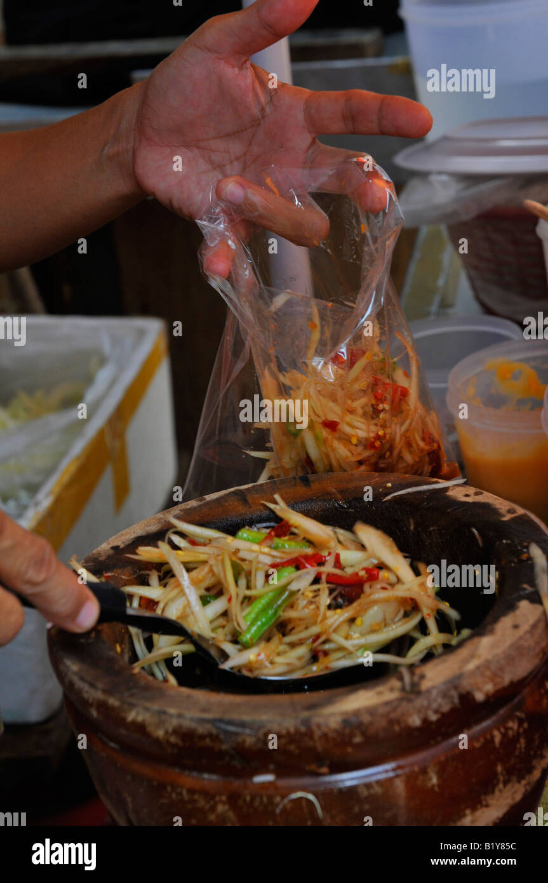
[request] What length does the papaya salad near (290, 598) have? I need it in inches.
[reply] Around 6.6 inches long.
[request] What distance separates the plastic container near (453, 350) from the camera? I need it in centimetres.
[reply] It's about 93.9 centimetres away.
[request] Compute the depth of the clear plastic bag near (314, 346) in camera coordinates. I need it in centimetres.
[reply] Depth: 71.6 centimetres.
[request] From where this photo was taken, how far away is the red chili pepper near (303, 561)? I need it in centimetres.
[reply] It's 63.5 centimetres away.
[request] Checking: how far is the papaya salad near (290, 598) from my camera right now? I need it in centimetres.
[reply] Its depth is about 62.3 centimetres.
